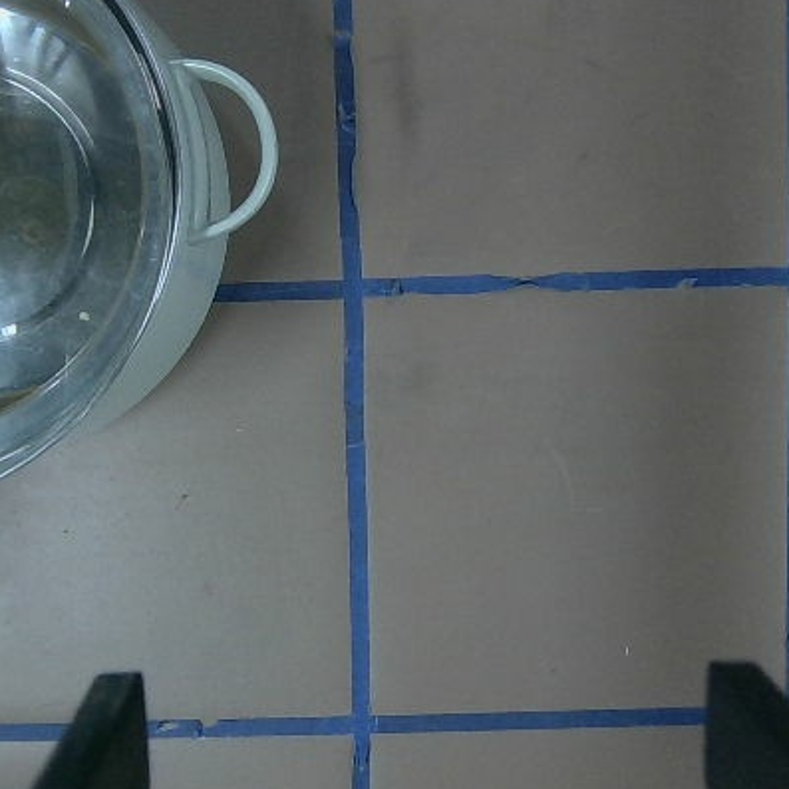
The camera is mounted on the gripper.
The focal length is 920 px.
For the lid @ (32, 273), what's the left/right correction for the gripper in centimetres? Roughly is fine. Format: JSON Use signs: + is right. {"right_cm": -16}
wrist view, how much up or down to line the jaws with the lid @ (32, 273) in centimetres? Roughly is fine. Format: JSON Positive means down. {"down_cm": -7}
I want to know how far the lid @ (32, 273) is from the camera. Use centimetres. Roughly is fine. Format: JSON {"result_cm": 44}
